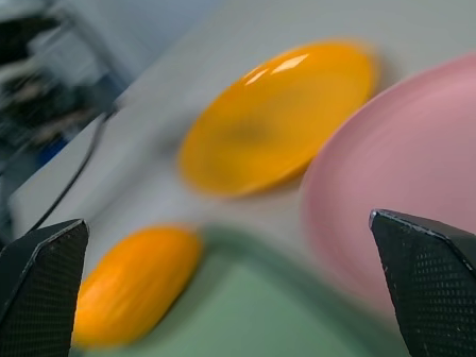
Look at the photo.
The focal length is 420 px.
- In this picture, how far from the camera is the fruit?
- 277 mm
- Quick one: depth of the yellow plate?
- 419 mm
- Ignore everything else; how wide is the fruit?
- 58 mm
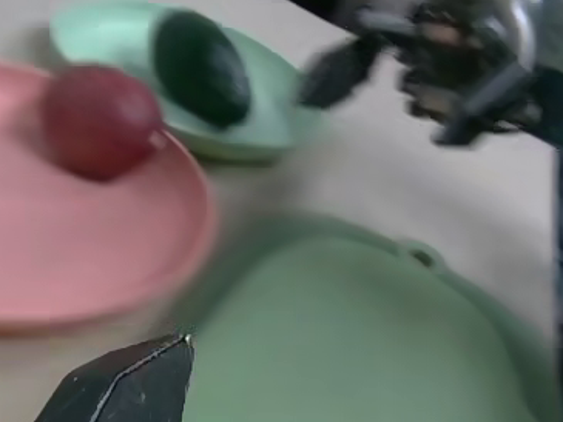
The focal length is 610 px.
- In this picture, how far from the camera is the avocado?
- 390 mm
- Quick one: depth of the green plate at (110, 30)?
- 429 mm
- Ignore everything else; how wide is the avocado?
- 54 mm
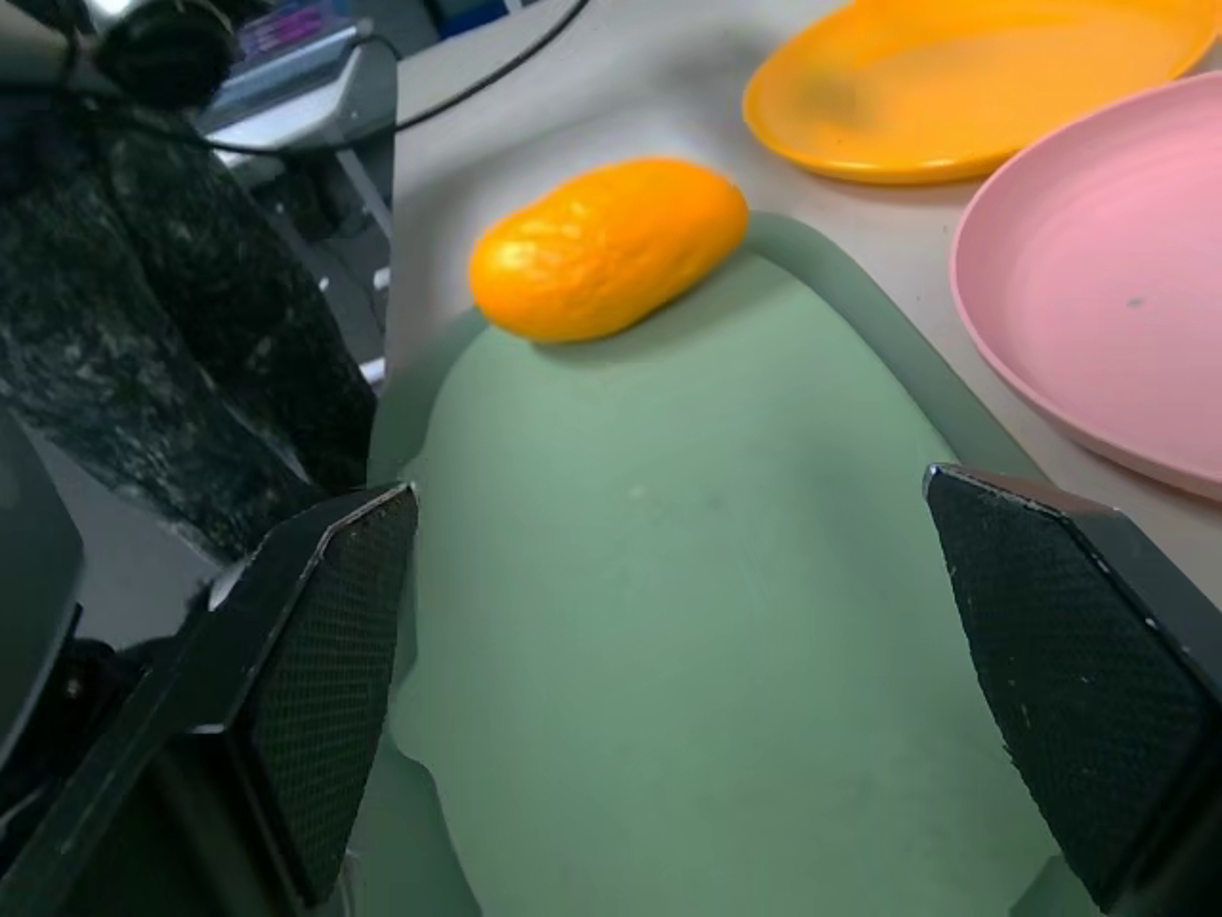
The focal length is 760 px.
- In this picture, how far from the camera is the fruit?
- 273 mm
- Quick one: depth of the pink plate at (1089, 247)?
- 247 mm
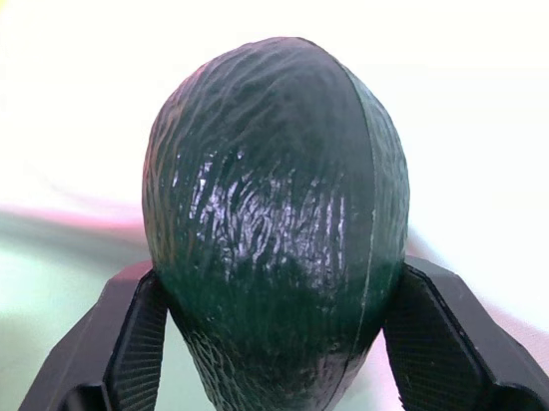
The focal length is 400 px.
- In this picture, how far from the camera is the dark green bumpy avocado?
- 64 mm
